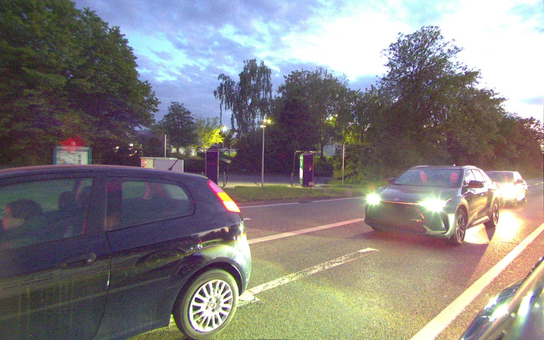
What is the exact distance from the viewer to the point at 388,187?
6.64 meters

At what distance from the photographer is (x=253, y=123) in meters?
34.1

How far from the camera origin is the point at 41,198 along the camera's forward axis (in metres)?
2.03

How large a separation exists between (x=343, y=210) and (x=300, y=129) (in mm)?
27860

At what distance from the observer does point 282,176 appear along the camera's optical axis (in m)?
33.6

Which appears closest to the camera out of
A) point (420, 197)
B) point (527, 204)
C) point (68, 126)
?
point (420, 197)

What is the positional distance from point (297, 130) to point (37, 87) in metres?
27.0

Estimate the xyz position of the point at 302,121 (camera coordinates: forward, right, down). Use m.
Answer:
(36.12, 4.41, -5.60)

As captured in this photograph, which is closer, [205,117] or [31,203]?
[31,203]

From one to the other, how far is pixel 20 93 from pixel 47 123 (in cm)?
253

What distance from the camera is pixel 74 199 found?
2.04 metres

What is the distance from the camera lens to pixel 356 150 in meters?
23.7

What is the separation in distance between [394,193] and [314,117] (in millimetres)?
33552

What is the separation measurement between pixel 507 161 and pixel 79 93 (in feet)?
246

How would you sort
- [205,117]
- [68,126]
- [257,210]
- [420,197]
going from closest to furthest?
[420,197], [257,210], [68,126], [205,117]

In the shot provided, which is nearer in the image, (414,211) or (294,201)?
(414,211)

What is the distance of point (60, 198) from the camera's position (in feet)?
6.76

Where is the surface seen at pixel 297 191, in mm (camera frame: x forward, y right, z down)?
(15759, 1620, 1338)

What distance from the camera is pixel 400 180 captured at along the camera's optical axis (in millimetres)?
7406

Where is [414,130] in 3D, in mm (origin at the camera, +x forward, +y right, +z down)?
(28624, 14864, -3547)

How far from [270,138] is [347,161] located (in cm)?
1402

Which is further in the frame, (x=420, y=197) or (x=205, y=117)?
(x=205, y=117)

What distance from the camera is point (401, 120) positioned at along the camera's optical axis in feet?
107
